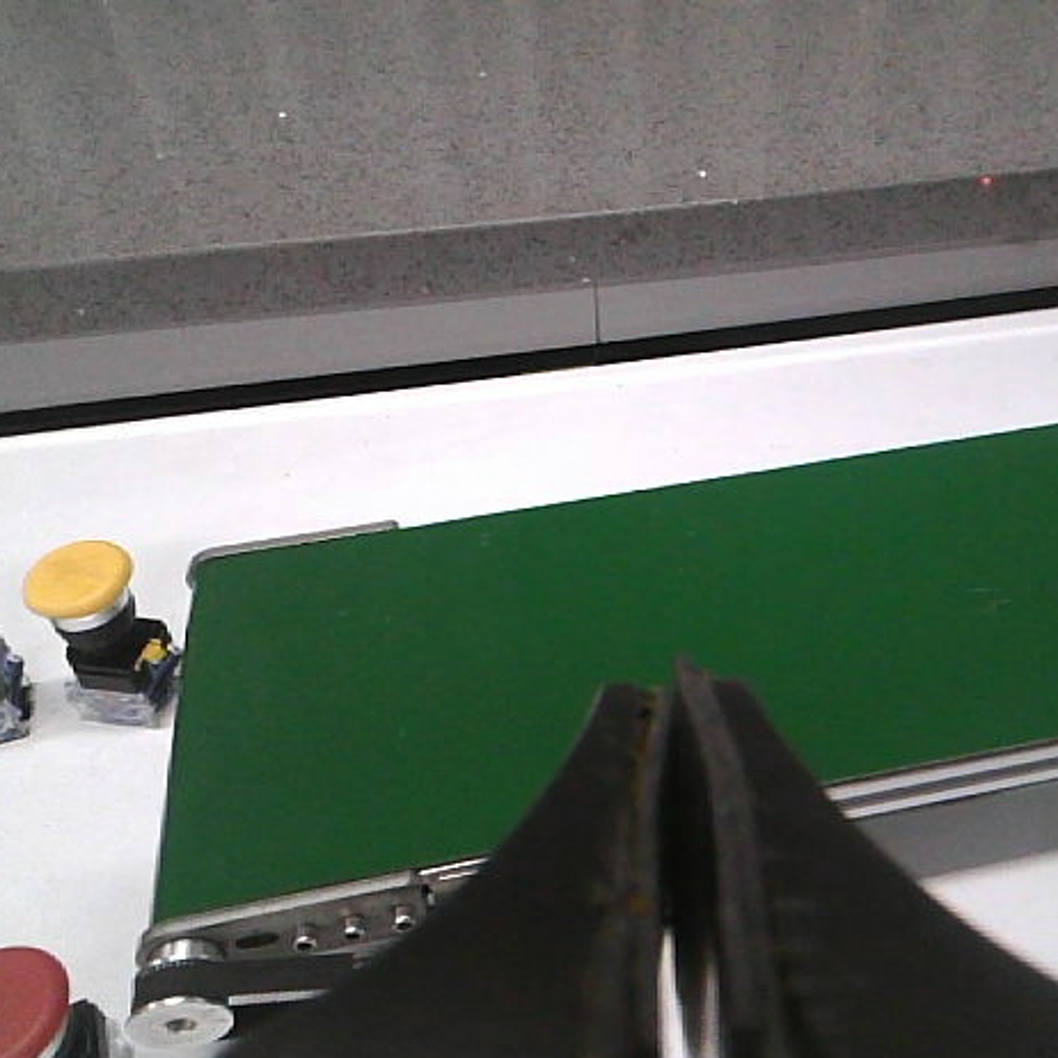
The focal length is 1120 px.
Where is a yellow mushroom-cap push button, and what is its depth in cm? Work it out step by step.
Position in the image: (122, 653)
Endpoints: (60, 547), (149, 725)
Size in the image = √((149 − 60)² + (725 − 547)²) = 199 px
Physical size ≈ 8.0 cm
Distance = focal length × physical size / size in the image = 1120 × 8.0 / 199 = 45.0 cm
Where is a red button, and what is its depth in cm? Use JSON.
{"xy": [1, 1008], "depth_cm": 30.2}
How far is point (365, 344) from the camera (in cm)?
60.9
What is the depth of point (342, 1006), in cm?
6.3
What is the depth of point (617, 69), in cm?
67.7
